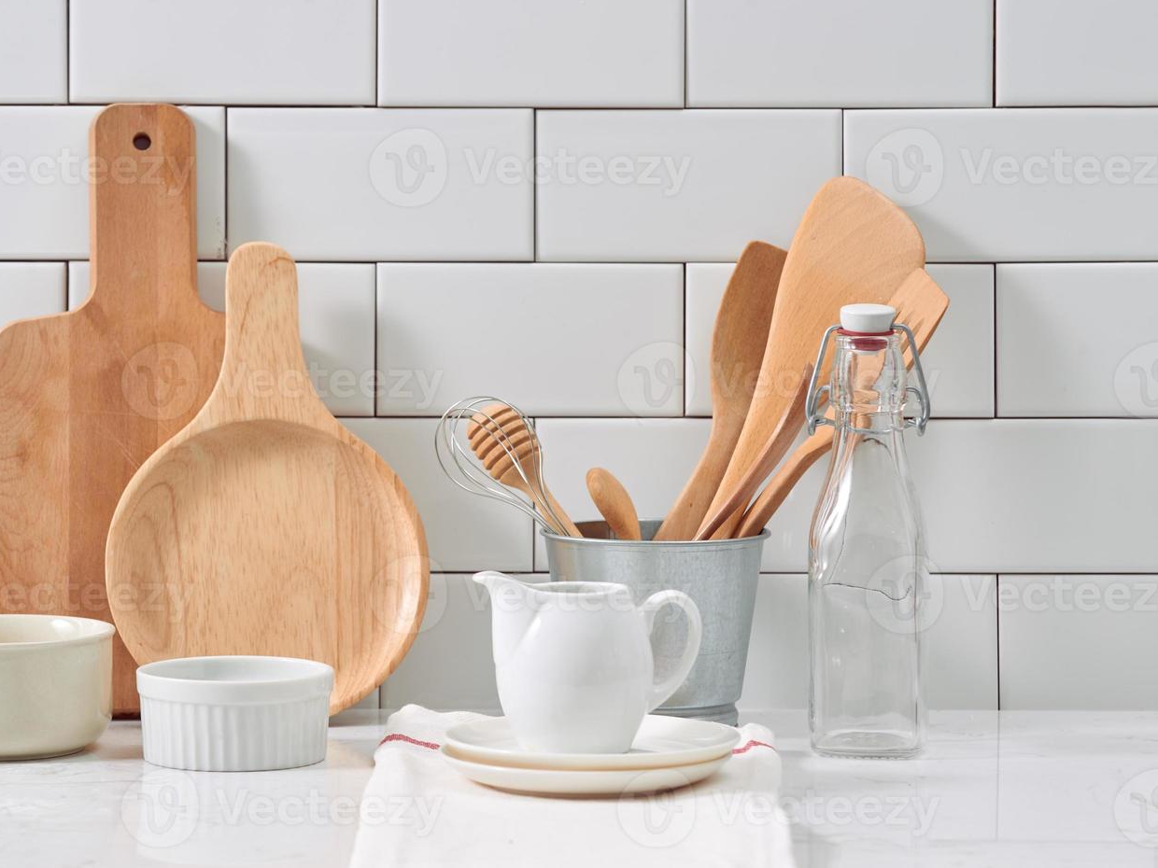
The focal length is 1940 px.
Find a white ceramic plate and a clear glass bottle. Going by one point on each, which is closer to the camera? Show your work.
White ceramic plate: at (641, 754), depth ≈ 83.5 cm
Clear glass bottle: at (868, 547), depth ≈ 94.5 cm
Comparison: 83.5 < 94.5
Closer: white ceramic plate
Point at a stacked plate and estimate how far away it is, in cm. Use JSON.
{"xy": [592, 774], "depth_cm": 82.6}
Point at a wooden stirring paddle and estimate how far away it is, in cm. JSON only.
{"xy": [814, 297], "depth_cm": 102.8}
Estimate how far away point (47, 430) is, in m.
1.037
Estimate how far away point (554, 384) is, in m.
1.070
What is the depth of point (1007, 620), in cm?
106.7
